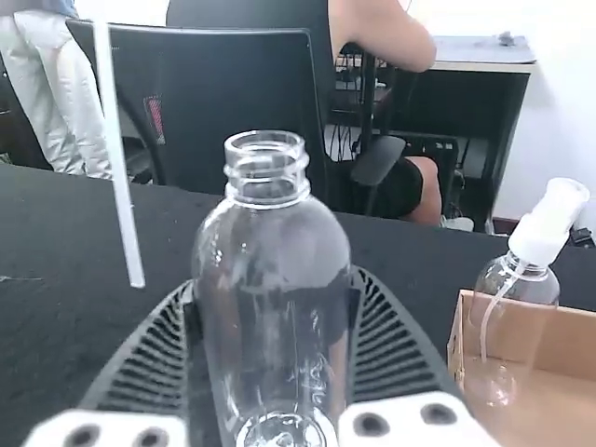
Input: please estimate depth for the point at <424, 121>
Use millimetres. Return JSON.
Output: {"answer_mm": 1599}
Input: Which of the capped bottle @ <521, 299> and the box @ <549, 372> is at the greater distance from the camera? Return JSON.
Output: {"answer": "box"}
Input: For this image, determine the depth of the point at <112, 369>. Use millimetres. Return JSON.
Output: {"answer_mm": 106}
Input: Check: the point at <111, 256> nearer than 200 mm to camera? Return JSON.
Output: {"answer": false}
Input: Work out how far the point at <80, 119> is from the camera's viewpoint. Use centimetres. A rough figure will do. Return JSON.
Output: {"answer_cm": 154}
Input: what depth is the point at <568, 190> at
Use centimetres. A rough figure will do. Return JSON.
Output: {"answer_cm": 20}
